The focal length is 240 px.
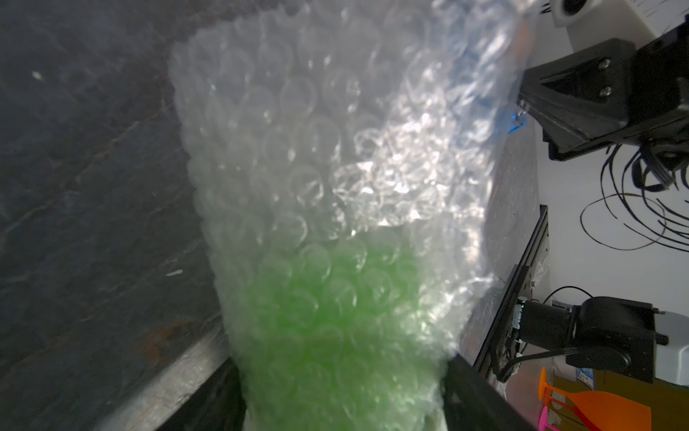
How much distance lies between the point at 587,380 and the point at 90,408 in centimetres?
88.6

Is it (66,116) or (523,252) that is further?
(523,252)

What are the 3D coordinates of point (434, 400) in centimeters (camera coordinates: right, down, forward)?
(2.9, 5.4, 7.6)

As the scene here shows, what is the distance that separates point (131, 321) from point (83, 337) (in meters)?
0.012

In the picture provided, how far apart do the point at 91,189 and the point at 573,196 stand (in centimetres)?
72.5

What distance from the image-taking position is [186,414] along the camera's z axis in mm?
63

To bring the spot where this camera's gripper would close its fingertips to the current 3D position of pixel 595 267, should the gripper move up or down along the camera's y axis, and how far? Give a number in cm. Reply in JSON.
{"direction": "down", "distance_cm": 5.9}

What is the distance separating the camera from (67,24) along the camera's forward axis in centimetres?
7.6

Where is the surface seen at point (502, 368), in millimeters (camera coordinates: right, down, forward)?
(238, 210, 357)

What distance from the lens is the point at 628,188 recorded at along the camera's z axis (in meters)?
0.458

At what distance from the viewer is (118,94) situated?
0.276 feet

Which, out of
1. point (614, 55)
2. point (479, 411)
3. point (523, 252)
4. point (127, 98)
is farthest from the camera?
point (523, 252)

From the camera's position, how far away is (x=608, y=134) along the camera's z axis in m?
0.177

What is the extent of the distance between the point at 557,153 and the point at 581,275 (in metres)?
0.589

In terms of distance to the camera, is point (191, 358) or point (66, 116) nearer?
point (66, 116)

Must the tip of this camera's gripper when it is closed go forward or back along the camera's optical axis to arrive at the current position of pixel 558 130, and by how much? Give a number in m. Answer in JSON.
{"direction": "forward", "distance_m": 0.094}

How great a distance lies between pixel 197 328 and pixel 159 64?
10.0 cm

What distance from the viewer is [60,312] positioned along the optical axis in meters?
0.078

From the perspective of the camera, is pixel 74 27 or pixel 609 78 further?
pixel 609 78

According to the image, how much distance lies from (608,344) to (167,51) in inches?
20.04

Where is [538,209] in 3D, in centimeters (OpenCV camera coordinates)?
(42.4, -1.7, 52.0)

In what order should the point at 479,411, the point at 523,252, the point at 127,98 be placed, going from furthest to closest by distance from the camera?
the point at 523,252, the point at 127,98, the point at 479,411

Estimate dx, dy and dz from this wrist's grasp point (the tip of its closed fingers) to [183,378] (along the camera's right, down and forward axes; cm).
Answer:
(-6.6, 1.2, 0.6)

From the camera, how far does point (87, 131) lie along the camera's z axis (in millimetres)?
80

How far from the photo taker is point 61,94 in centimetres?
7.6

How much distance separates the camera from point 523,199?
0.438 meters

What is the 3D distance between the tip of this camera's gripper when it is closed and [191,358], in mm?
65
